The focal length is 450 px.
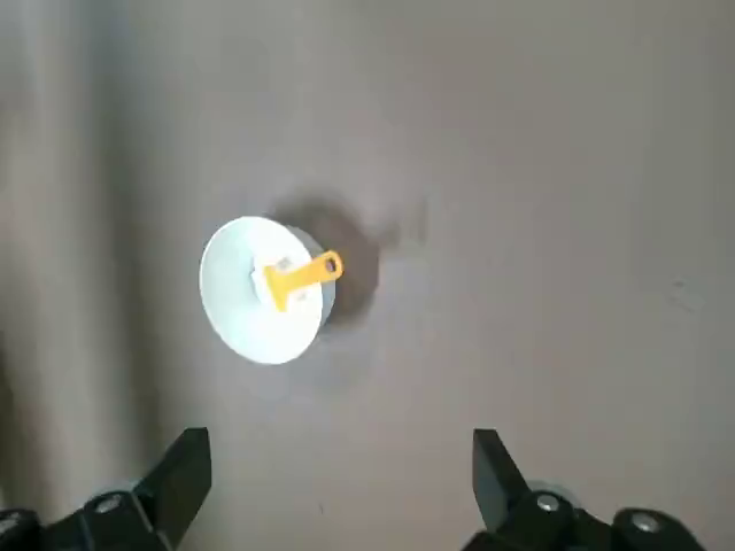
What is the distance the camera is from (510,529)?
0.278ft

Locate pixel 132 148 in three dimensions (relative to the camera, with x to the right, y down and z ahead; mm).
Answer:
(-230, -126, 430)

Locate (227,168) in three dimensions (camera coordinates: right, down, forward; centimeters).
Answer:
(-12.4, -9.6, 39.0)

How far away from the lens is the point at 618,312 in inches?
11.46

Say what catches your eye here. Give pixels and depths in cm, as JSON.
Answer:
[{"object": "bowl", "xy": [265, 290], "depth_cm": 38.8}]

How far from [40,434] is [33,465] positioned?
63 millimetres

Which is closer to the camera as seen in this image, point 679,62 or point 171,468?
point 171,468

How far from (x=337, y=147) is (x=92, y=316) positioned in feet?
1.202

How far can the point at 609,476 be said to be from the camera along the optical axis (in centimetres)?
31.5

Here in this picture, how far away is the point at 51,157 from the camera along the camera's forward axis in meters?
0.480

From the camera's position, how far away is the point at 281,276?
0.358 metres

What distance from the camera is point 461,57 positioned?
0.972 feet

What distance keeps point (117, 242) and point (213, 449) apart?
0.242 m

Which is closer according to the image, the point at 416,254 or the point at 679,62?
the point at 679,62

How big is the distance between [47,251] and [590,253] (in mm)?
569

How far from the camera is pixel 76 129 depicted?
456 millimetres

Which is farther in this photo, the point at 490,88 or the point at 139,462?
the point at 139,462

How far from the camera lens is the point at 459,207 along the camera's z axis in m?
0.318
